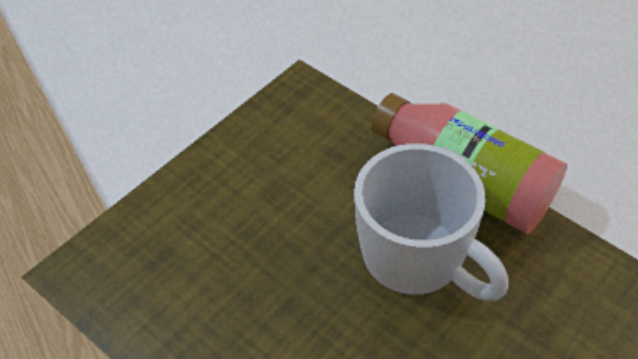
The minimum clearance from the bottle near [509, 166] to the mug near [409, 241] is 0.7 cm.
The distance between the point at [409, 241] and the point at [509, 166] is 9.2 cm.
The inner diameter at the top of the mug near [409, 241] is 6.6 cm.
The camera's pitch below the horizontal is 51°.
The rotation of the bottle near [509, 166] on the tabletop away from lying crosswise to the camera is 38°.
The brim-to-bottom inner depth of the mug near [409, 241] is 5.8 cm.
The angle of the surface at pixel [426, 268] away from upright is 5°.
